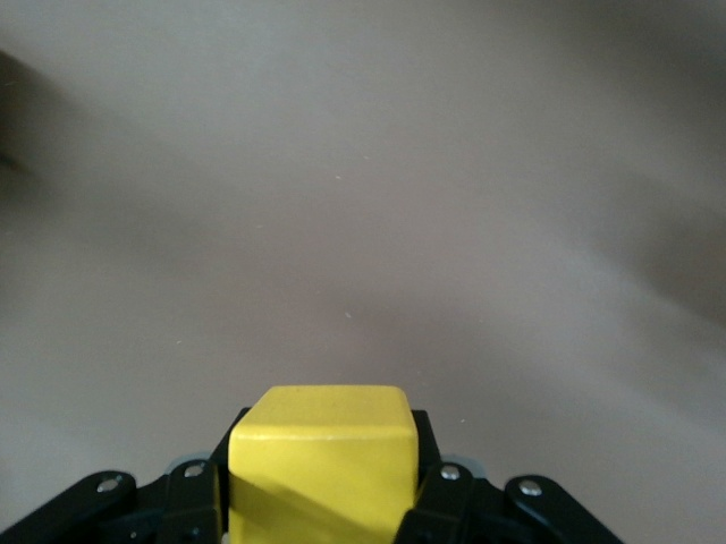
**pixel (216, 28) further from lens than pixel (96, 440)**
no

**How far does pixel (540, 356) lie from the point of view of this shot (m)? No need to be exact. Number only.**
0.47

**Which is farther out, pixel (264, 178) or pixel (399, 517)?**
pixel (264, 178)

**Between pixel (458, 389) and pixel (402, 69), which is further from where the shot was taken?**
pixel (458, 389)

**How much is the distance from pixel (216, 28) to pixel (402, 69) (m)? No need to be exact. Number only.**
0.18

